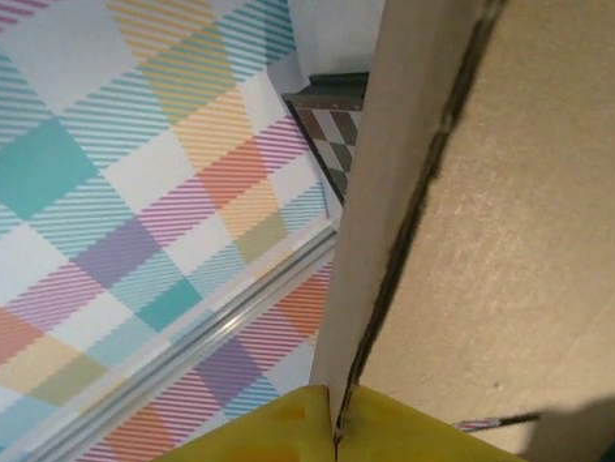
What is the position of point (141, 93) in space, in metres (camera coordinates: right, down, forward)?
(-0.162, -0.134, 0.501)

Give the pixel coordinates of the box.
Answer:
(564, 167)

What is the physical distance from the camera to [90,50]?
441 millimetres

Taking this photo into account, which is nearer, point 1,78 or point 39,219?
point 1,78

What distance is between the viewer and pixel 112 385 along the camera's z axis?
841mm

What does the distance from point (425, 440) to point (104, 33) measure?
459 millimetres

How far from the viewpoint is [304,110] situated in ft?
1.819

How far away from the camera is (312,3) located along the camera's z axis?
0.482m

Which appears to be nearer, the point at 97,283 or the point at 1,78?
the point at 1,78

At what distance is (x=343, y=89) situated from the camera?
48.6cm

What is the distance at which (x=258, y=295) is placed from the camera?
3.010 feet

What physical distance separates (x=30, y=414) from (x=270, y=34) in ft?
2.058

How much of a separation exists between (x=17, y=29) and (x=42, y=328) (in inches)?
15.19

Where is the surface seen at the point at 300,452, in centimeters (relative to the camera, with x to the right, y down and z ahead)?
(-0.1, 3.0, 7.0)

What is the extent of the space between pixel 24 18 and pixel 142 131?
16.0cm

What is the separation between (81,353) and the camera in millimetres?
729

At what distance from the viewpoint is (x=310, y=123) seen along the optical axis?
0.565 m

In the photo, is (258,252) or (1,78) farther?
(258,252)
